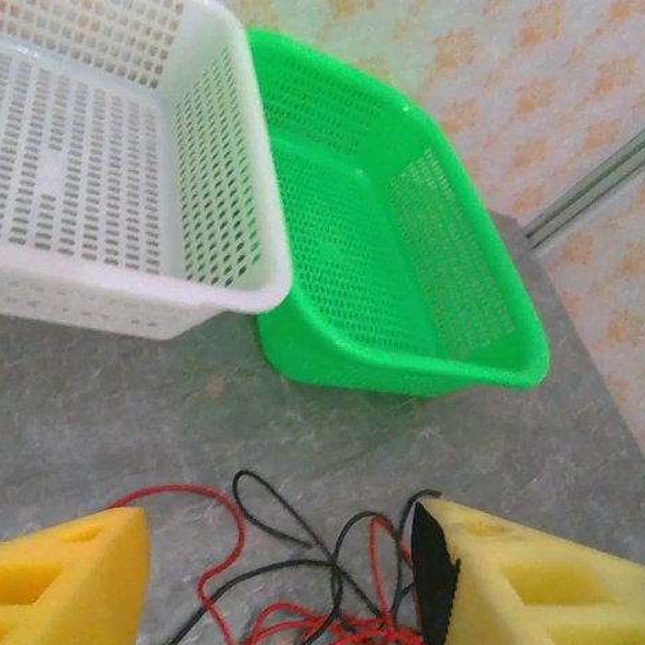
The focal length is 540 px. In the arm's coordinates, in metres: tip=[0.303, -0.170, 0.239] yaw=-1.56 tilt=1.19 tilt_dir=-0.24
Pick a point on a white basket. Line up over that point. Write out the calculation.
White basket: at (55, 161)
Where the gripper would land: below the picture
Gap right in the picture: about -0.072 m
Gap up in the picture: about 0.331 m
Picture right, in the arm's axes = (cos(yaw), sin(yaw)) = (cos(-1.56), sin(-1.56)) = (0.011, -1.000)
Picture up, in the arm's axes = (-sin(yaw), cos(yaw)) = (1.000, 0.011)
Move = gap right * picture right + gap up * picture up = -0.072 * (0.011, -1.000) + 0.331 * (1.000, 0.011) = (0.330, 0.076) m
Target = tip + move = (0.303, -0.170) + (0.330, 0.076) = (0.633, -0.094) m
Distance to move = sqrt(0.330^2 + 0.076^2) = 0.339 m
Already lined up (within 0.02 m)? 0.339 >= 0.02, so no
